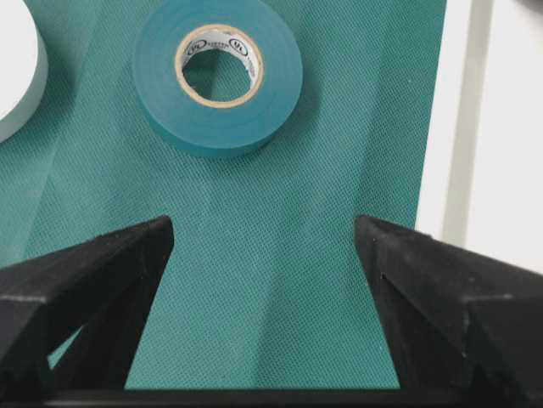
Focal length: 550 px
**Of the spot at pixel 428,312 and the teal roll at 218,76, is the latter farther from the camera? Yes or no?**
yes

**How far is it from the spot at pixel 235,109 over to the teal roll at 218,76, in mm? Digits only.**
28

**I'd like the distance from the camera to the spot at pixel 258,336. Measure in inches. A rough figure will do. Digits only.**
9

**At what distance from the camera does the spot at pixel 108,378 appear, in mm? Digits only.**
117

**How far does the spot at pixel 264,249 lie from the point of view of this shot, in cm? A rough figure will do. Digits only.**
24

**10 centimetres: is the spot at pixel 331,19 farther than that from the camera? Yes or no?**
yes

